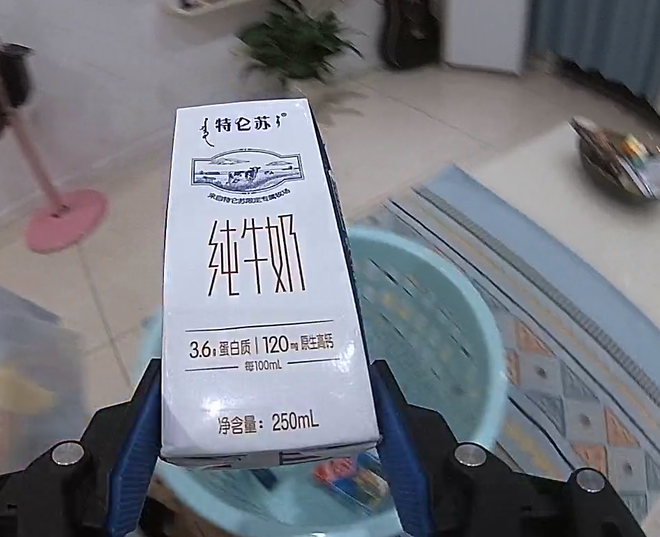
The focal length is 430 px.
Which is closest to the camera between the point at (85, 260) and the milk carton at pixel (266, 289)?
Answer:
the milk carton at pixel (266, 289)
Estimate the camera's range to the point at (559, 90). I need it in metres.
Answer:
2.08 meters
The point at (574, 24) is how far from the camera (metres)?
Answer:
1.87 meters
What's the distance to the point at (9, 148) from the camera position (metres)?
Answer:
1.31 meters
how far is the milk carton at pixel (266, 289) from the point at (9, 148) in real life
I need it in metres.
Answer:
1.79 meters
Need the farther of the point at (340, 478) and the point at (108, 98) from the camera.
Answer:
the point at (108, 98)
